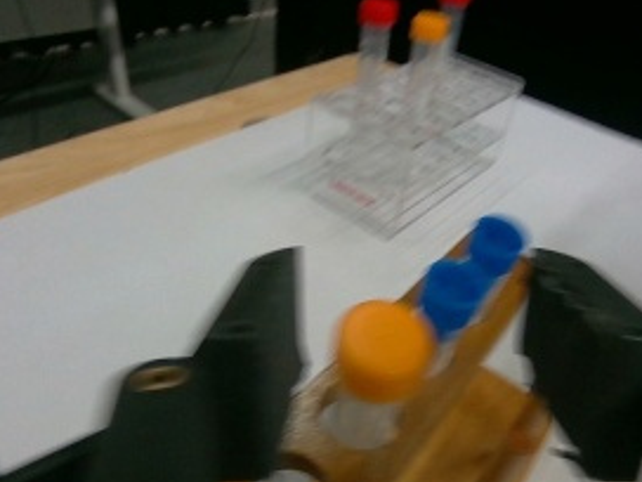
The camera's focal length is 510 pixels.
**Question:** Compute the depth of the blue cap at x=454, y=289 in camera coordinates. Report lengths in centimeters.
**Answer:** I'd say 13.1 centimeters.

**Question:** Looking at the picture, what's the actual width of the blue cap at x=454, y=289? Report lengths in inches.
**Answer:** My estimate is 0.5 inches.

